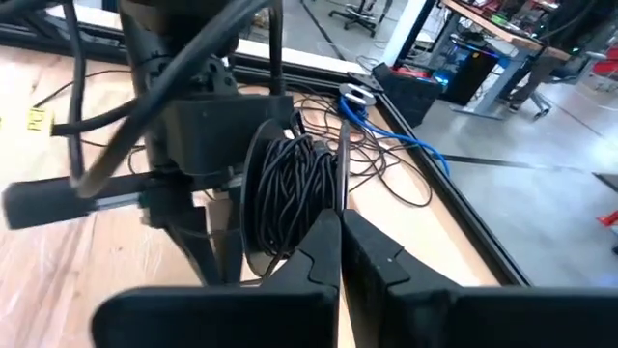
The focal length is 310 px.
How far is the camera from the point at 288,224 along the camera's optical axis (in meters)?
0.120

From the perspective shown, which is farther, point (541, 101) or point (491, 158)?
point (541, 101)

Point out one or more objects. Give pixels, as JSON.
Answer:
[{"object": "cords", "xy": [294, 188]}]

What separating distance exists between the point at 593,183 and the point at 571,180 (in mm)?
275

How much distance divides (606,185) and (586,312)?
12.375ft

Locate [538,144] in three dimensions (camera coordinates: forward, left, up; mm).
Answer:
(2998, -2240, 267)

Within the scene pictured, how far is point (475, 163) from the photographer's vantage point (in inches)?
91.33

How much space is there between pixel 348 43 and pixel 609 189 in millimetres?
2821

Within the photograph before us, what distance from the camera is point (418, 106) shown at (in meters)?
2.265

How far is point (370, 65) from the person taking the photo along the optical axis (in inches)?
125.00

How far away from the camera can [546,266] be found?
1.699 m

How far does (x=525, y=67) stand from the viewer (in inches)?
108.99

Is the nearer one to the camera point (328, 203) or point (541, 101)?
point (328, 203)

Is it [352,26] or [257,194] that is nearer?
[257,194]

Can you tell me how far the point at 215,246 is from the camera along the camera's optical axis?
0.193m

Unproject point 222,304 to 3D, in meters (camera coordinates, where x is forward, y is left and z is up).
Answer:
(0.033, 0.009, -0.014)

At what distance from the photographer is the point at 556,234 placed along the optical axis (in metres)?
1.956

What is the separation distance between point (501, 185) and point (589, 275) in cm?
70.3
